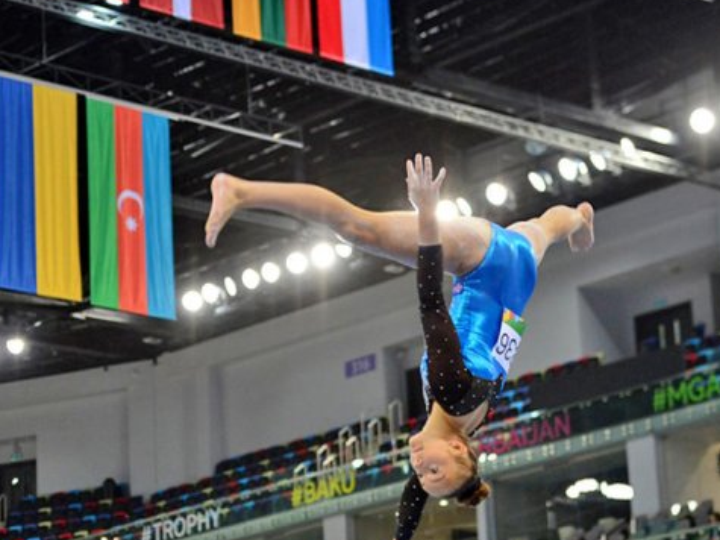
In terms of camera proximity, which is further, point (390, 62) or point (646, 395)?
point (646, 395)

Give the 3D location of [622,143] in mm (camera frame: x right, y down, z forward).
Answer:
(3674, -1773, 24512)

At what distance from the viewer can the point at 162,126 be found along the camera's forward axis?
65.5 ft

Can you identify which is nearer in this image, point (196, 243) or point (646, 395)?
point (646, 395)

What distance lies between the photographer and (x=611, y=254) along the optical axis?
28216 mm

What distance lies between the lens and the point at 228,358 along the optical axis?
33.8 metres

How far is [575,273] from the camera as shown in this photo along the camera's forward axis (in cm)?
2865

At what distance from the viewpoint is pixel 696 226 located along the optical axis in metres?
27.2

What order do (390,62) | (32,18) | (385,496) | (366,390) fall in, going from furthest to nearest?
(366,390)
(385,496)
(32,18)
(390,62)

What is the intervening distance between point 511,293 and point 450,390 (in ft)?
2.56

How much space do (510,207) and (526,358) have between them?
11.3 ft

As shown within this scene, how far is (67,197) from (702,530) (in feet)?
26.7

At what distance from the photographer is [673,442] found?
24923mm

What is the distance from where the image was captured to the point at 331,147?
87.0ft

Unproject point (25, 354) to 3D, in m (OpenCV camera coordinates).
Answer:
(-6.49, 1.63, 34.09)

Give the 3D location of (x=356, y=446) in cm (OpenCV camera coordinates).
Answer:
(-5, 281, 2795)

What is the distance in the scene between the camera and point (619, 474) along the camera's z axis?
1019 inches

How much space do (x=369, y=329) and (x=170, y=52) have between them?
9564mm

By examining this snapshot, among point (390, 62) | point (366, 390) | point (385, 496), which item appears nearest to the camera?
point (390, 62)

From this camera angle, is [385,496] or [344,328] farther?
[344,328]

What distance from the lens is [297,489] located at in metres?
27.8

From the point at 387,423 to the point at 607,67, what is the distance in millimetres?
7794

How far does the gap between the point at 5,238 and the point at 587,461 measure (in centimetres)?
1055
